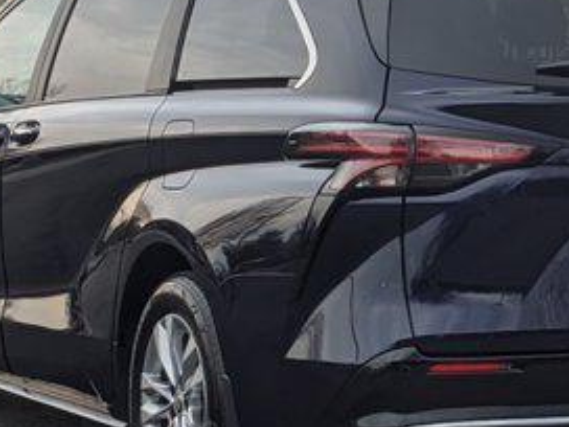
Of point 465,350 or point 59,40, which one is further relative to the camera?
point 59,40

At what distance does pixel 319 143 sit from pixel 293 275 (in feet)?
1.19

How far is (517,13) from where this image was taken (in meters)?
6.08

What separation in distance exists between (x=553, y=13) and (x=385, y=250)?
2.86ft

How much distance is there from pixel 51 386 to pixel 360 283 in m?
2.06

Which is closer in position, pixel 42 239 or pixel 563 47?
pixel 563 47

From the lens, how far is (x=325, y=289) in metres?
5.89

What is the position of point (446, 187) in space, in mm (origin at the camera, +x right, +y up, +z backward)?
(428, 69, -5784)

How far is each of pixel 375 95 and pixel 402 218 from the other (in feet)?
1.20

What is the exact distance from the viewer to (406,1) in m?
6.10

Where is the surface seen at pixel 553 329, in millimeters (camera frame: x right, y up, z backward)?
(714, -308, -5797)

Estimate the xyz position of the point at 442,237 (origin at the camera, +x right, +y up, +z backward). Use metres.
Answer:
(0.42, -0.06, -5.77)

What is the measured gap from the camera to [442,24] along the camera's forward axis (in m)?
6.06

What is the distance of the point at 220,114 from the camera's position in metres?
6.46

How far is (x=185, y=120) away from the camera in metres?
6.64

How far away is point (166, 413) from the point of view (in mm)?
6679

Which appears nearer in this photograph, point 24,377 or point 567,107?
point 567,107

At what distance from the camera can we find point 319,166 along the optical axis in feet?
19.4

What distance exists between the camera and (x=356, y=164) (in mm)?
5815

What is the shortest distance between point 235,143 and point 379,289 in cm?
77

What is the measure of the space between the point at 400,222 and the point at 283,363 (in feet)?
1.77
